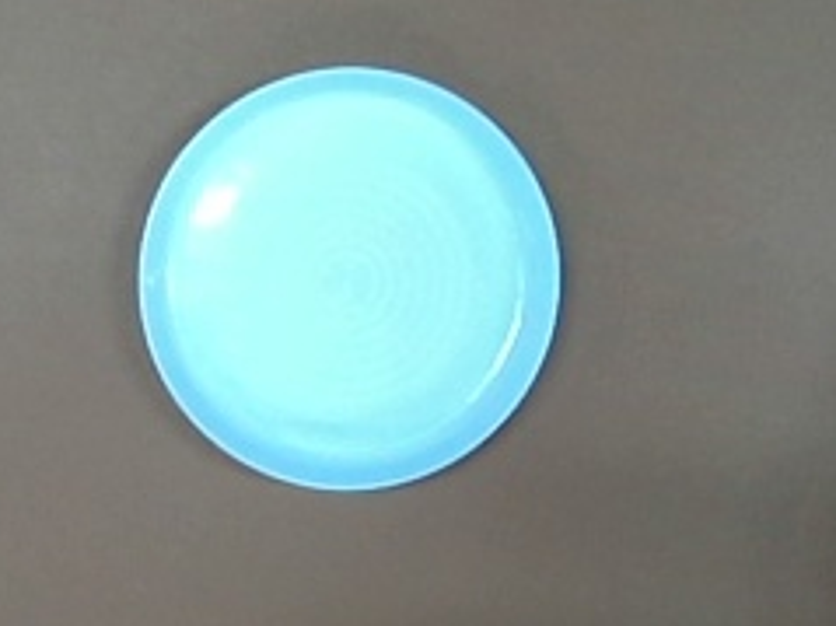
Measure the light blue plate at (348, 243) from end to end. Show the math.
Real size ≈ 18.6 cm
Opposite edges: (349, 68), (349, 487)
Size in the image = 487 − 68 = 419 px
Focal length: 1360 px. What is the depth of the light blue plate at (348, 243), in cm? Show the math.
Depth = focal length × real size / size in the image = 1360 × 18.6 / 419 = 60.4 cm
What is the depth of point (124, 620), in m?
0.641
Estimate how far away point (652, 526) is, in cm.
62.8
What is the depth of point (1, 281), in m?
0.623
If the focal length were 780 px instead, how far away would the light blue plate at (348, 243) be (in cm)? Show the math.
Depth = focal length × real size / size in the image = 780 × 18.6 / 419 = 34.6 cm
